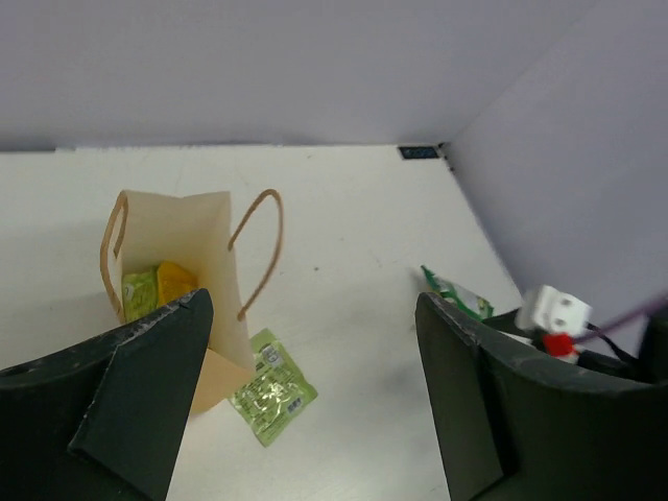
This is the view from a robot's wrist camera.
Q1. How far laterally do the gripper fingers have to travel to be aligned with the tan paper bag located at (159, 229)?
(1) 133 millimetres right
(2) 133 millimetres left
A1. 2

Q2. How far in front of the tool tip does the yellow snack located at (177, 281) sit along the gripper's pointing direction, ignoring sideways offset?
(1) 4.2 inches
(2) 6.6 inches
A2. 2

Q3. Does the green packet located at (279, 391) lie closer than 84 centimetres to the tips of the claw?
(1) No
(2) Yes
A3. 2

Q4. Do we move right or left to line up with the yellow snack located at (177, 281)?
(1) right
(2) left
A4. 2

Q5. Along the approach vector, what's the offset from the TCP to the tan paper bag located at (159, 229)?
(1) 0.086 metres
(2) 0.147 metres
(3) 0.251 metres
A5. 2

